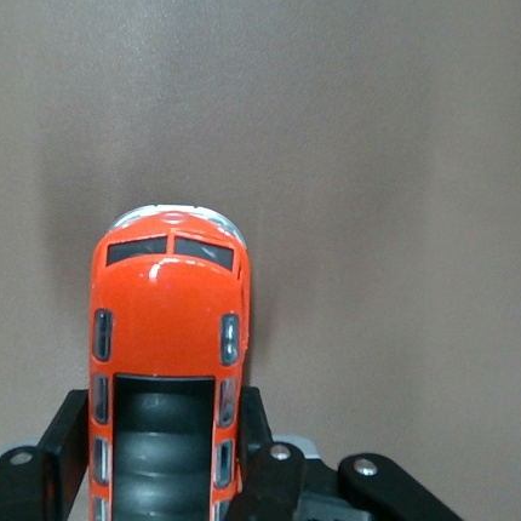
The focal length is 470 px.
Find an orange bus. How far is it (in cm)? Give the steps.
Location: (170, 275)
Edge pixels: (90, 362), (243, 364)
Size in the image = √((243 - 90)² + (364 - 362)²) = 153 px
True size ≈ 4.3 cm
Depth = focal length × true size / size in the image = 470 × 4.3 / 153 = 13.2 cm
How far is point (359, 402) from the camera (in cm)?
17.7
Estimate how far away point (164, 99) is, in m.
0.17
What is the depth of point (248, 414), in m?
0.14
